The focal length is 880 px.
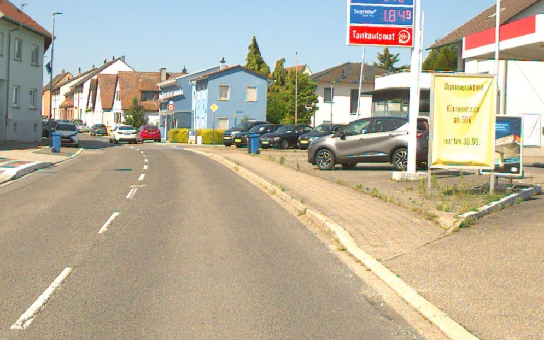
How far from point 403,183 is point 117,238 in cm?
1012

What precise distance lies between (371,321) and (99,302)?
2286 millimetres

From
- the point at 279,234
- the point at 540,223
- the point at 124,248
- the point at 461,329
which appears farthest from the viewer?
the point at 540,223

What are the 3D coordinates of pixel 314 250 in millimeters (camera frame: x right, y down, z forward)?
(520, 944, 11034)

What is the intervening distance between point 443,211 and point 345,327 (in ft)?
24.7

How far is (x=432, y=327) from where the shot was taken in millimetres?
7037

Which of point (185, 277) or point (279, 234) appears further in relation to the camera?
point (279, 234)

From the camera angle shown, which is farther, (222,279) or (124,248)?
(124,248)

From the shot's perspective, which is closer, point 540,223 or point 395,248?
point 395,248

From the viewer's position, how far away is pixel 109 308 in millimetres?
7330

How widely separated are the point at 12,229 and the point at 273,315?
6.51 m

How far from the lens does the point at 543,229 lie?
510 inches

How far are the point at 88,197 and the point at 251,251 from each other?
25.9 ft

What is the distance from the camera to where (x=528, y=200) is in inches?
682

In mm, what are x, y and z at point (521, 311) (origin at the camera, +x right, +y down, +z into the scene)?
(2050, 1103, 7409)

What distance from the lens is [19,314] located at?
698cm

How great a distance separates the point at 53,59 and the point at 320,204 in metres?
46.0

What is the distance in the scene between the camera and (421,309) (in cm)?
751

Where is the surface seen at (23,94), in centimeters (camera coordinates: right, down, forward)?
(-1628, -469, 5716)

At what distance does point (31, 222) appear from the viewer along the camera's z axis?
1335 cm

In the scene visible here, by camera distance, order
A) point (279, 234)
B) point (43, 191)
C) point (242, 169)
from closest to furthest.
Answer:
1. point (279, 234)
2. point (43, 191)
3. point (242, 169)

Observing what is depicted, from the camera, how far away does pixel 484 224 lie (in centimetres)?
1330

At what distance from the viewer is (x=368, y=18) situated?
21.5m
